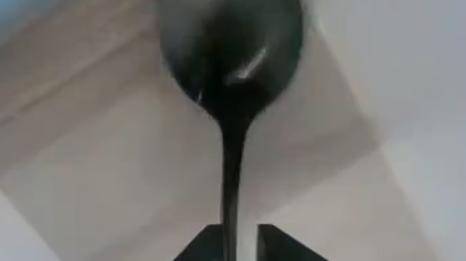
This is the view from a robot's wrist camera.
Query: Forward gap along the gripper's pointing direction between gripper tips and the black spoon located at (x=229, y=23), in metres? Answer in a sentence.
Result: To be level with the black spoon located at (x=229, y=23), the gripper must still advance 0.026 metres.
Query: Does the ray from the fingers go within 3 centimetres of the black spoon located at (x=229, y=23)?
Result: no
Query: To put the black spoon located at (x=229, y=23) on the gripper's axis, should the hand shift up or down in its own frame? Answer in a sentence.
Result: In gripper coordinates, pointing straight at the black spoon located at (x=229, y=23) requires the gripper to move up.
